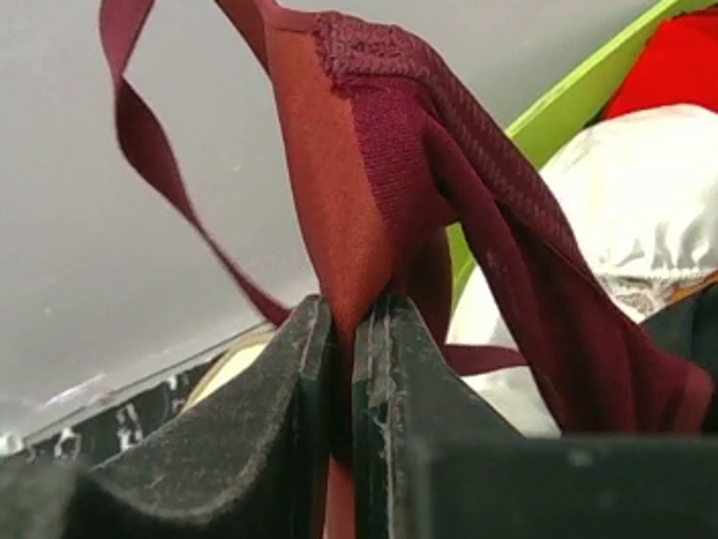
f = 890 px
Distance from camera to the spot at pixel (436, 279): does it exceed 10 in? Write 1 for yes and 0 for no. 0
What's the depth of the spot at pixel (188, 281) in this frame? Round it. About 68 cm
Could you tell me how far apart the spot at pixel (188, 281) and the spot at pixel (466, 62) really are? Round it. About 27 cm
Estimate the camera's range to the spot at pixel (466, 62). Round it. About 57 cm
